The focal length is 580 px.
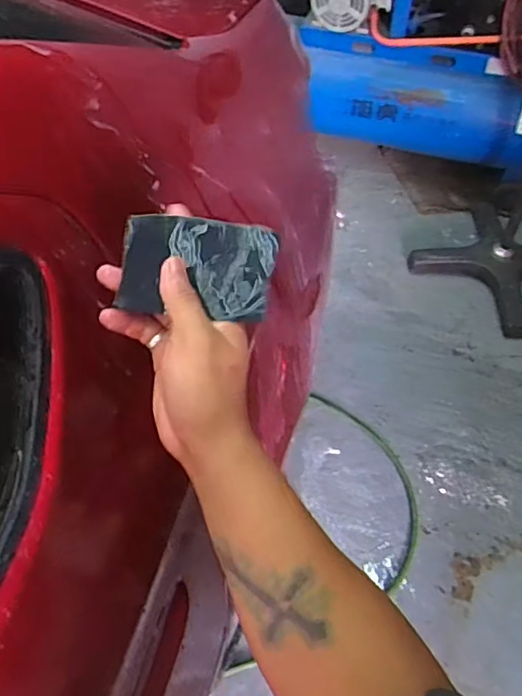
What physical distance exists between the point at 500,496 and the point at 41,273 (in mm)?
1467

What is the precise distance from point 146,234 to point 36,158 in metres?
0.121

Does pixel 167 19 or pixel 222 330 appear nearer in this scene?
pixel 222 330

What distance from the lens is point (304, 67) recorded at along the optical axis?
98.7cm

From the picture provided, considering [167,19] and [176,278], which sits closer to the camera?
[176,278]

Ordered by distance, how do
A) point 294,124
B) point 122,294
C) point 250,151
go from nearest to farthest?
1. point 122,294
2. point 250,151
3. point 294,124

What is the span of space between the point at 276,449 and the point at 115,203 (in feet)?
1.460

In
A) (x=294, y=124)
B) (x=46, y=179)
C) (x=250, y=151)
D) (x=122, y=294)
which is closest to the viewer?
(x=122, y=294)

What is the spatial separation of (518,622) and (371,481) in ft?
1.573

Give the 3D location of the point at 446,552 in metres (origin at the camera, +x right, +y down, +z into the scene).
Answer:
(0.479, 0.526, 1.495)

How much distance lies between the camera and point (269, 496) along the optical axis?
0.385 metres

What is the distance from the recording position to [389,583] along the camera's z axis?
1464mm

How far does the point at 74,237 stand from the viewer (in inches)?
19.18

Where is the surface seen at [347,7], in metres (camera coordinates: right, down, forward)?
(0.305, -1.209, 2.028)

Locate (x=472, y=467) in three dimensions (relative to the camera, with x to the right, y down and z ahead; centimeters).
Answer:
(59.7, 33.7, 162.8)

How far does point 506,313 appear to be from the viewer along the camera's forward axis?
6.694 ft

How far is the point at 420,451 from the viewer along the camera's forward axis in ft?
5.348

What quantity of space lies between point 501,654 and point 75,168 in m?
1.448

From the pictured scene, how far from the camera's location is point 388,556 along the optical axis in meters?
1.477

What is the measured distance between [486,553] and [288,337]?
1.008 m

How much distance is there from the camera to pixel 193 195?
2.064 feet

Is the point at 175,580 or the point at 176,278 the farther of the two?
the point at 175,580

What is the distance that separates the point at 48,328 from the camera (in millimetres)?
466
